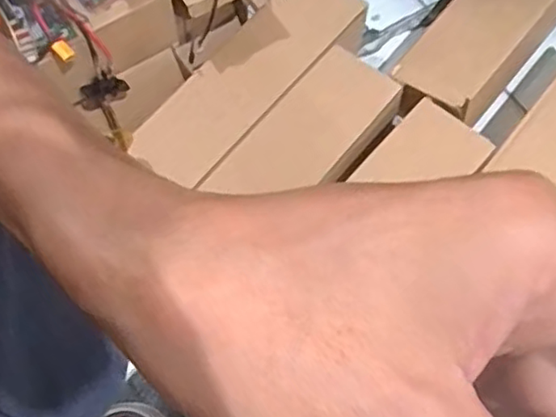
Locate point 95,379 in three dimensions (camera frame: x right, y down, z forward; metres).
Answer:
(-0.116, 0.109, 0.397)

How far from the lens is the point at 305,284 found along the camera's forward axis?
0.118 m

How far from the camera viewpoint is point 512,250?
11.8cm

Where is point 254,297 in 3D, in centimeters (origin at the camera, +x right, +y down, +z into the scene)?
(-0.4, 1.7, 11.7)

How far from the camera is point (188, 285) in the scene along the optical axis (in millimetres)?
120

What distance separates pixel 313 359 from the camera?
113 millimetres

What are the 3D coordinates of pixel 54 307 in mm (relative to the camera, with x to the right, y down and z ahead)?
(-120, 54, 337)

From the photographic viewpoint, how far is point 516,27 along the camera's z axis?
70.8 centimetres

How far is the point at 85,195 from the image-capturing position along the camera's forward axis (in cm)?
14.2

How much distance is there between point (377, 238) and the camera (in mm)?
120

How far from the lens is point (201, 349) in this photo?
0.117 meters

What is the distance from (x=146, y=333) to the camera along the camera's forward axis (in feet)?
0.402
